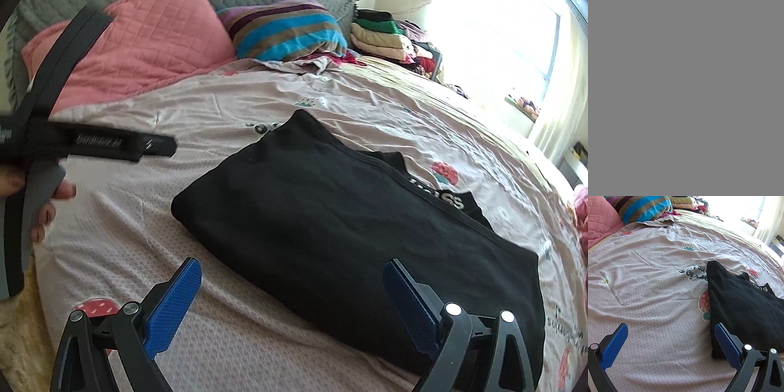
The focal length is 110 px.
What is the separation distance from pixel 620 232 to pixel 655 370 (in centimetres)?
50.2

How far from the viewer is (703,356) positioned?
14.4cm

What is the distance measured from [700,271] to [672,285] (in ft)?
0.31

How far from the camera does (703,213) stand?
1.77m

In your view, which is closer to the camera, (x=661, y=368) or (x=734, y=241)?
(x=661, y=368)

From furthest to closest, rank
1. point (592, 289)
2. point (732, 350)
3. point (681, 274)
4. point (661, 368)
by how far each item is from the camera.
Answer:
1. point (681, 274)
2. point (592, 289)
3. point (661, 368)
4. point (732, 350)

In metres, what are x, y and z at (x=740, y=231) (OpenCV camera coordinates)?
(0.818, -0.876, 1.194)

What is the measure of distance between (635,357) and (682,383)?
7.5cm

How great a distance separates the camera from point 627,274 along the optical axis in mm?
215

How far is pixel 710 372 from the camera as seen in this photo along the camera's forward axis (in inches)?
5.00

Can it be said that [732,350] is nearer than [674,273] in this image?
Yes

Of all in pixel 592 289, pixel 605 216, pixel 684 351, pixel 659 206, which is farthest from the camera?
pixel 659 206

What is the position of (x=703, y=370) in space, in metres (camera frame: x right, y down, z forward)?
(0.031, 0.113, 0.128)

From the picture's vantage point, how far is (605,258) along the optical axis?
0.23m

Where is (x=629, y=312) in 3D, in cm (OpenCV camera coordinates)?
(-9.4, 3.1, 15.9)

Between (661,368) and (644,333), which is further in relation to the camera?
(644,333)

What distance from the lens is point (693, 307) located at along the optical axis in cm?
20.5

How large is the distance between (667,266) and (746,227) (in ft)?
9.63

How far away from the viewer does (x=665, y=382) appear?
10.3 cm

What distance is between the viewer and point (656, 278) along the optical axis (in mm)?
228

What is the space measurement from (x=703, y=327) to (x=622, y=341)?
132 mm

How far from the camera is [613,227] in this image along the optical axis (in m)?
0.37

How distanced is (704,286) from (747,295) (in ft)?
0.37
